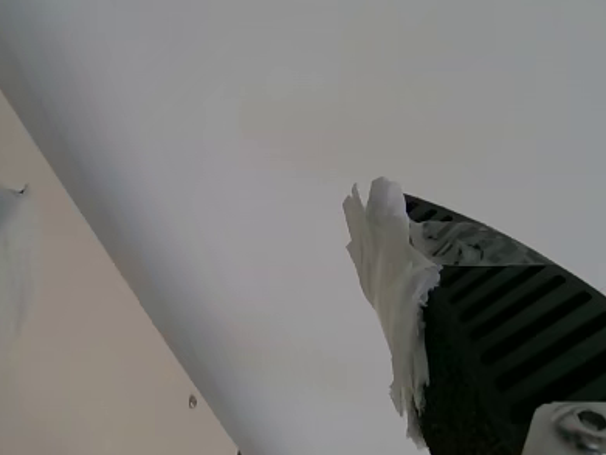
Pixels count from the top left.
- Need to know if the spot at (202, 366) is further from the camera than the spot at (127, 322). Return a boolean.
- True
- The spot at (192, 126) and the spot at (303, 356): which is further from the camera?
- The more distant is the spot at (303, 356).
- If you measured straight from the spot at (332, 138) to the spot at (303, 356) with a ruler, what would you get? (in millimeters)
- Best guess: 298 millimetres.
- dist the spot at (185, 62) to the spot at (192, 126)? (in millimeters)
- It comes to 58 millimetres.
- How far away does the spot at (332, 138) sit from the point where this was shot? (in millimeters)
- Somewhere near 475 millimetres.
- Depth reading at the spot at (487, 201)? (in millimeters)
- Roughly 500 millimetres from the viewpoint.
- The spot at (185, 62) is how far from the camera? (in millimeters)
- The depth is 443 millimetres.
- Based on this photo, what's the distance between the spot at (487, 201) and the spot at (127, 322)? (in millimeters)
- Roughly 338 millimetres in a straight line.
